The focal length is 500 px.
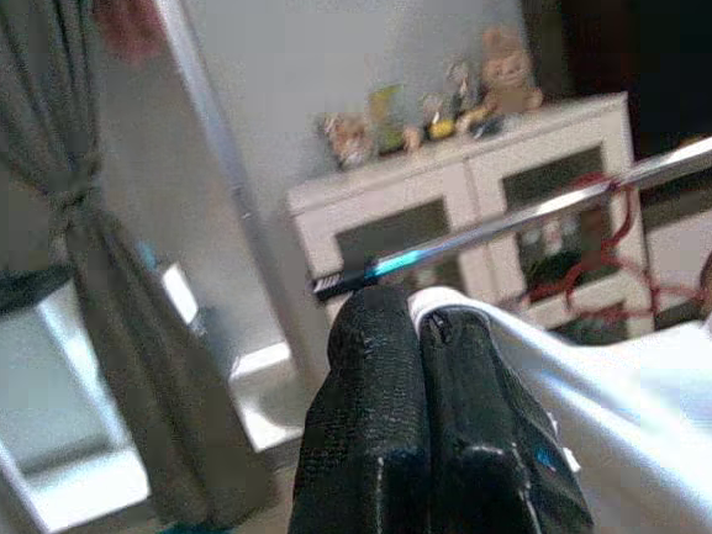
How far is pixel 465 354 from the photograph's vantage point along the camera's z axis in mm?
71

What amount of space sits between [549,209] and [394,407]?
38.8 centimetres

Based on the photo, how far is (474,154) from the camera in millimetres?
951

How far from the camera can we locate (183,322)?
1.17m

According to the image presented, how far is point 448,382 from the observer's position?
0.219ft

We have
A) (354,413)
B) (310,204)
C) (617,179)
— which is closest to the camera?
(354,413)

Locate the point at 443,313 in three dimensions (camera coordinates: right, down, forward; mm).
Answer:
(14, 8, 82)

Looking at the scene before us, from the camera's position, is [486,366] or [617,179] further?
[617,179]

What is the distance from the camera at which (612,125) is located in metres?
0.96

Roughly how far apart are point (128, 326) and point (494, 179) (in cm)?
87.0

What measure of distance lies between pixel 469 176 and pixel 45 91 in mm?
931

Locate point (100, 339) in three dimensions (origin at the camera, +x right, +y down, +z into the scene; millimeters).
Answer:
(-632, 181, 1239)

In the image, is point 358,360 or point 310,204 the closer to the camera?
point 358,360

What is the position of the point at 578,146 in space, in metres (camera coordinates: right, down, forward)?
(0.435, -0.236, 0.962)

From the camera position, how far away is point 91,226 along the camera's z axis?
3.911ft

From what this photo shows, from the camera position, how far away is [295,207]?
3.085ft

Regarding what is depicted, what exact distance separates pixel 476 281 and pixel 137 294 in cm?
80.9

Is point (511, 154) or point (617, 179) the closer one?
point (617, 179)

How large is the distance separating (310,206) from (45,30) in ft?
2.31

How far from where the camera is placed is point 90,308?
4.039ft

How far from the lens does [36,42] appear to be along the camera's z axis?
41.90 inches

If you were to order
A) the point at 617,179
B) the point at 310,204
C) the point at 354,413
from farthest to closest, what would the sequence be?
1. the point at 310,204
2. the point at 617,179
3. the point at 354,413
